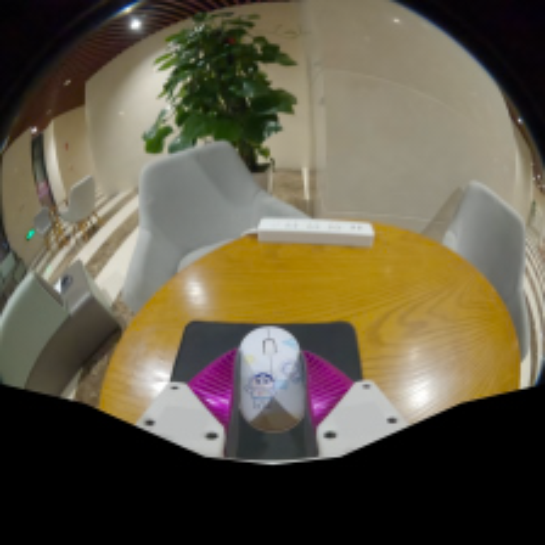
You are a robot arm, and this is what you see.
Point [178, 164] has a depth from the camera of 80.3 cm.
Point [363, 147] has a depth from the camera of 65.9 cm.
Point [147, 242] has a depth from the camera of 71.6 cm.
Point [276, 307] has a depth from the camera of 31.3 cm.
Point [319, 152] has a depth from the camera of 86.5 cm.
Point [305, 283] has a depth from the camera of 34.4 cm.
